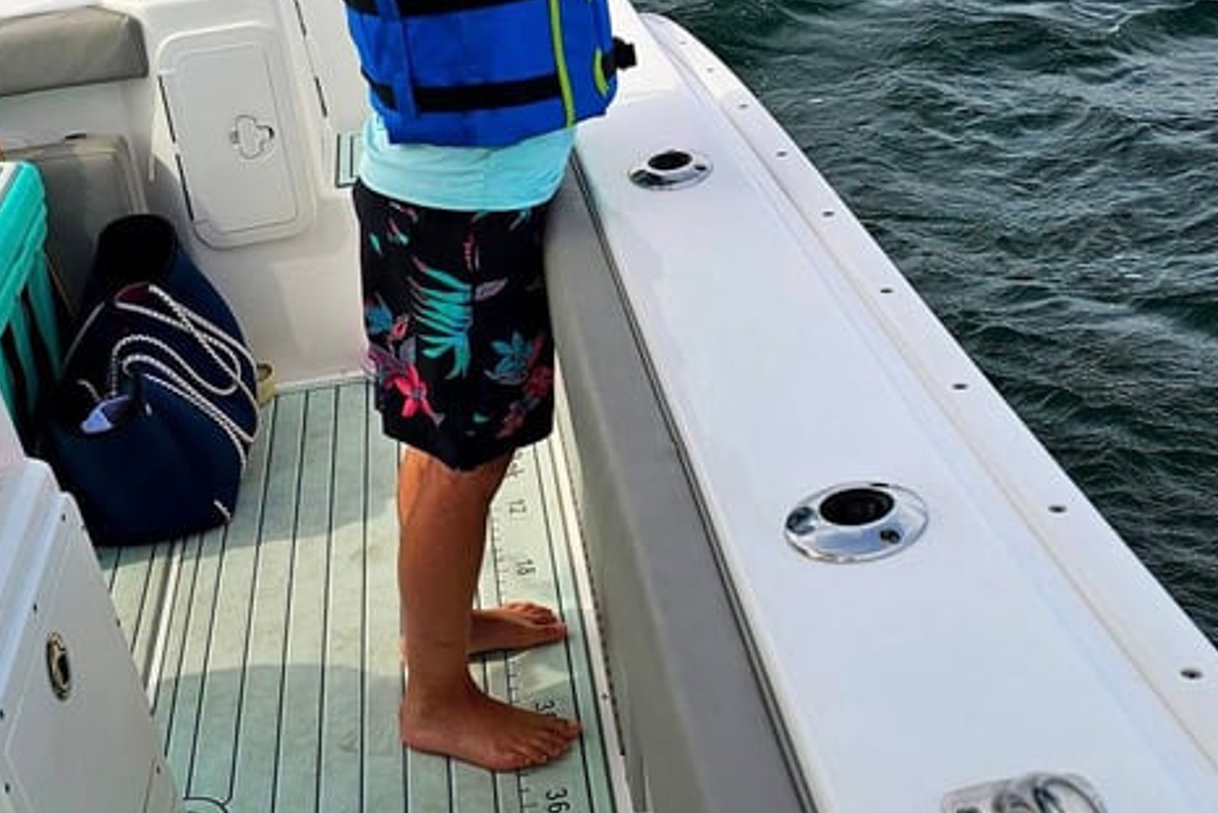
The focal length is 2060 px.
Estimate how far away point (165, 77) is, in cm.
274.9
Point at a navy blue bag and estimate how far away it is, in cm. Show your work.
Position in the image: (152, 393)
Endpoints: (150, 218), (152, 542)
Apparent size = √((152 - 150)² + (542 - 218)²) = 324 px
Physical size ≈ 39.6 cm
Depth = focal length × physical size / apparent size = 2060 × 39.6 / 324 = 251.8 cm
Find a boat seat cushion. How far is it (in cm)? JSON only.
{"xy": [43, 50], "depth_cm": 272.9}
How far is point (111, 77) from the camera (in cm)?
276.9
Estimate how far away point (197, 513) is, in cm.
252.5
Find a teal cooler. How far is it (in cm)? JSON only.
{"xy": [1, 270], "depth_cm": 234.0}
